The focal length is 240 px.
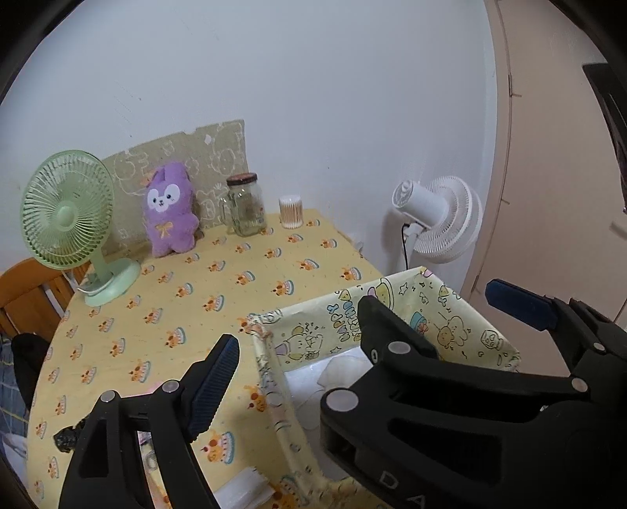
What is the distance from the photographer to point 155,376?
9.73 inches

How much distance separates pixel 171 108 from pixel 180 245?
355 millimetres

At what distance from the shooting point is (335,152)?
0.63 meters

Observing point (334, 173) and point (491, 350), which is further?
point (334, 173)

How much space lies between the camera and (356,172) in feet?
2.26

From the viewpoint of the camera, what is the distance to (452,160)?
2.536 feet

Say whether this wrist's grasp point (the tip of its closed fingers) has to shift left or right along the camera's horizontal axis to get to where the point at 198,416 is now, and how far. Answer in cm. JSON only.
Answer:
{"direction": "left", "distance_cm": 4.1}

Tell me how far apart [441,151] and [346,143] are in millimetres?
406

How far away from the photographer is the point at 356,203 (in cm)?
74.5

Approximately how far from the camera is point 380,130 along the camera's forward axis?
0.63 meters

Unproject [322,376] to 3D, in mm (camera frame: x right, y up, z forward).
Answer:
(6, -103, 228)

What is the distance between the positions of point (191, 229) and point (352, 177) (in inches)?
19.07

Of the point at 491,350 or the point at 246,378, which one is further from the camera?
the point at 246,378

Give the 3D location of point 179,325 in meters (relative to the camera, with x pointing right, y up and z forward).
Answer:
(-0.211, -0.080, 0.325)

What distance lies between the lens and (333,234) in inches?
21.38

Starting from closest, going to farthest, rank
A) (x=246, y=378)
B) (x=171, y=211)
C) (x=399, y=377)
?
(x=399, y=377), (x=246, y=378), (x=171, y=211)

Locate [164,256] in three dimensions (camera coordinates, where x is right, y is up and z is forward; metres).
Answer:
(-0.371, 0.042, 0.506)

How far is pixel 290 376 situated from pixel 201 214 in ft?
1.73

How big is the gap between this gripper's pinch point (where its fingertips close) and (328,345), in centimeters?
12.1

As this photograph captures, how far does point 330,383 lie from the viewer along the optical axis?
0.22 m

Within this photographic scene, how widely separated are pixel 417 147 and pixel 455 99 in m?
0.30

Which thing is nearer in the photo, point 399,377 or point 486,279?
point 399,377

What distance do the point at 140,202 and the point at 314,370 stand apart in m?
0.61

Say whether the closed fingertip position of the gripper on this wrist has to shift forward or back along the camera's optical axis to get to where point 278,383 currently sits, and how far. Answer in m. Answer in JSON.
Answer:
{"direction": "forward", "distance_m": 0.033}

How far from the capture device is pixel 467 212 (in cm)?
56.0

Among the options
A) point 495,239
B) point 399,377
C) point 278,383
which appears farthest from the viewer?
point 495,239

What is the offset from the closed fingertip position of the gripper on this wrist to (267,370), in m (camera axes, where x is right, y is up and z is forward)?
(-0.034, -0.033, 0.026)
